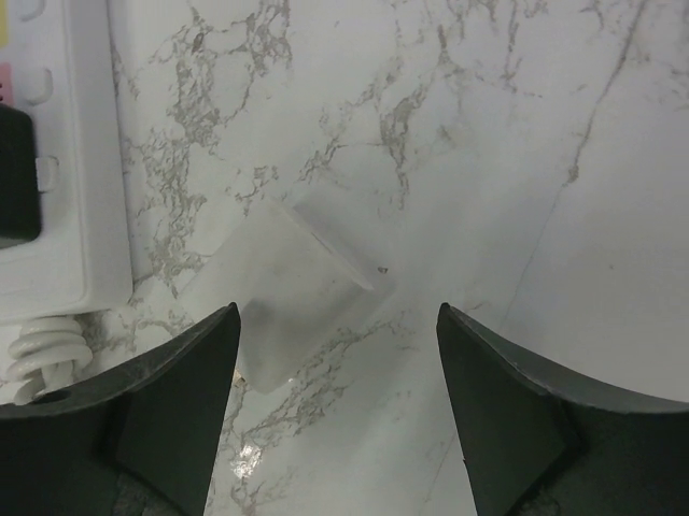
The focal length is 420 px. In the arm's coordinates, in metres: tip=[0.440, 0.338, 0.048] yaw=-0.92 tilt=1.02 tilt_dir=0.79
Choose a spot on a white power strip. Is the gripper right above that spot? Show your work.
White power strip: pixel (56, 63)
Spot straight below the gripper: (339, 317)
Gap right in the picture ≈ -0.129 m
Gap up in the picture ≈ 0.115 m
Picture right, in the arm's axes = (cos(yaw), sin(yaw)) = (cos(-0.92), sin(-0.92)) = (0.606, -0.796)
Picture up, in the arm's axes = (-sin(yaw), cos(yaw)) = (0.796, 0.606)
Move = gap right × picture right + gap up × picture up = -0.129 × (0.606, -0.796) + 0.115 × (0.796, 0.606) = (0.013, 0.172) m
New position = tip + move = (0.440, 0.338) + (0.013, 0.172) = (0.453, 0.510) m
Distance to move = √(0.013² + 0.172²) = 0.172 m
Lined up (within 0.02 m)? 0.172 ≥ 0.02, so no
